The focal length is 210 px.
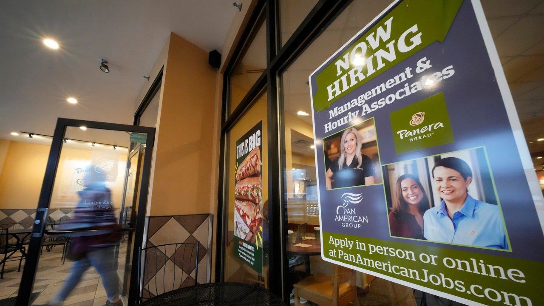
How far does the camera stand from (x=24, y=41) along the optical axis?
285 centimetres

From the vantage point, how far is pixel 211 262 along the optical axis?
243 cm

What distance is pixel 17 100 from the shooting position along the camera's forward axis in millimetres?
4344

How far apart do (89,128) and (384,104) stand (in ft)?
10.2

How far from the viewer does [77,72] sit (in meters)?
3.55

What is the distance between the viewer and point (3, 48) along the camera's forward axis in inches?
116

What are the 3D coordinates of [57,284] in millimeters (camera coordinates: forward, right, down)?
(3285, -3371, 2075)

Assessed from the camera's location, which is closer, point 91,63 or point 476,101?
point 476,101

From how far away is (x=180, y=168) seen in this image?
2.51m

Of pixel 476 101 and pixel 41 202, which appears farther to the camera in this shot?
pixel 41 202

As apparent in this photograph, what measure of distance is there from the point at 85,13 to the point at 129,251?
297cm

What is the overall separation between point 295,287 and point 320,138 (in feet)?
3.02

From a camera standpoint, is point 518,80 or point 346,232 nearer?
point 518,80

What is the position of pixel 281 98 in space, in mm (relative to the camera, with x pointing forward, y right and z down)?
(1630, 71, -423)

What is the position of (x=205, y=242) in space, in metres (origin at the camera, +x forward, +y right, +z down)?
(2.51, -0.80, 1.08)

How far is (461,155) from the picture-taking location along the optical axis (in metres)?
0.61

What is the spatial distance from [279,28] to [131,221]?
2.79 metres

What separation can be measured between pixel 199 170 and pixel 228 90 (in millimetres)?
1183

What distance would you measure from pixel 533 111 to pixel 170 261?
273cm

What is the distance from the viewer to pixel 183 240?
92.5 inches

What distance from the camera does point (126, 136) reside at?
2646mm

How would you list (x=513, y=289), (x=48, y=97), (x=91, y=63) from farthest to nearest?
(x=48, y=97), (x=91, y=63), (x=513, y=289)

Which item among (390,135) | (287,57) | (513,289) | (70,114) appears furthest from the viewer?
(70,114)
